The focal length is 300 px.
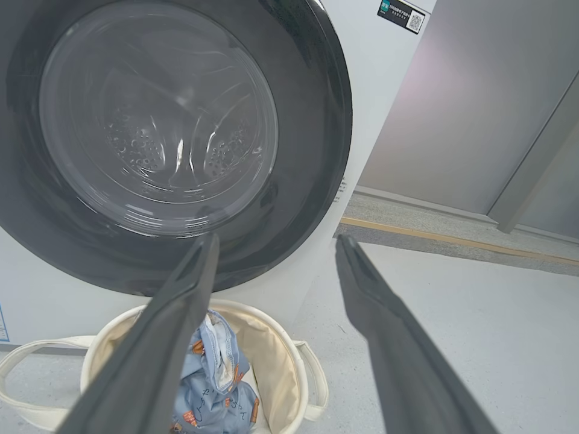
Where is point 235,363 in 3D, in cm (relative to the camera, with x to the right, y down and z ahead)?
(-7.2, 19.4, 39.4)

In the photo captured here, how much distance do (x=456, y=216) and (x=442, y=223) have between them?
0.21 meters

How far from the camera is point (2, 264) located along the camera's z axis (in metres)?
0.43

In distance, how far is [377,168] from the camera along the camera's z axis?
1493 millimetres

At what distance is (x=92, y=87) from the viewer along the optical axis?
349 mm

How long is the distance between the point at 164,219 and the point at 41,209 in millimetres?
153

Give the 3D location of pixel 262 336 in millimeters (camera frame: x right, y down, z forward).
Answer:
(-49, 216, 540)

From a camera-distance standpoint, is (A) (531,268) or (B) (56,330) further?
(A) (531,268)

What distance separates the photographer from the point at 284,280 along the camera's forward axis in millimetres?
561

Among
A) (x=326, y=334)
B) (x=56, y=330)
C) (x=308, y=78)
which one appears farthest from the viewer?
(x=326, y=334)

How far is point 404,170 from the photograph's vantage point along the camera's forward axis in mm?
1514

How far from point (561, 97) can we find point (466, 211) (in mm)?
726

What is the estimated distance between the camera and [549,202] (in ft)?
5.45

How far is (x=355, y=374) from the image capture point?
727 millimetres

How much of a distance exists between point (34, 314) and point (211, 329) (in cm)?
33.4

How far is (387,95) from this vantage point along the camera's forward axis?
0.41 metres

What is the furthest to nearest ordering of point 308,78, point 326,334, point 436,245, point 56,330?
1. point 436,245
2. point 326,334
3. point 56,330
4. point 308,78

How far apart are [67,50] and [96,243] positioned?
0.24 m

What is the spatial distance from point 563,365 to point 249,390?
1111 mm

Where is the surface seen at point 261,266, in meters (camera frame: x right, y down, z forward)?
(-0.045, 0.078, 0.471)

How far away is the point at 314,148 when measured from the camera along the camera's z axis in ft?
1.28

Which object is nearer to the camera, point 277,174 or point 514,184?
point 277,174

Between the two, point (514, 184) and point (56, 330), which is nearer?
point (56, 330)
